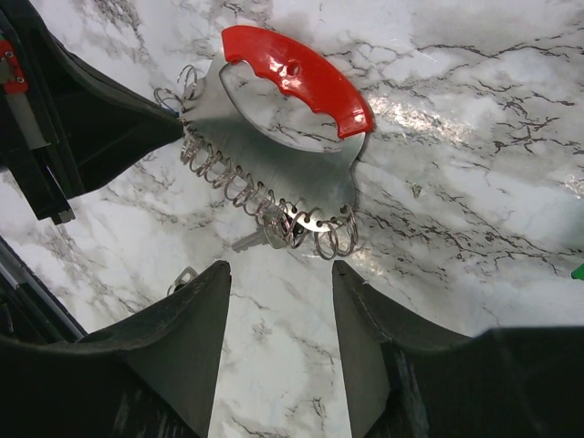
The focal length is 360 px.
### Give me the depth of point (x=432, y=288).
Approximately 188 mm.

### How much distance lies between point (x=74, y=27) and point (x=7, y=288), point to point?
Approximately 322 mm.

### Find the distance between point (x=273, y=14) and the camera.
Approximately 220 mm.

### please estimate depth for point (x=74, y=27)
Approximately 324 mm.

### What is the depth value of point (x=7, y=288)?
Approximately 437 mm.

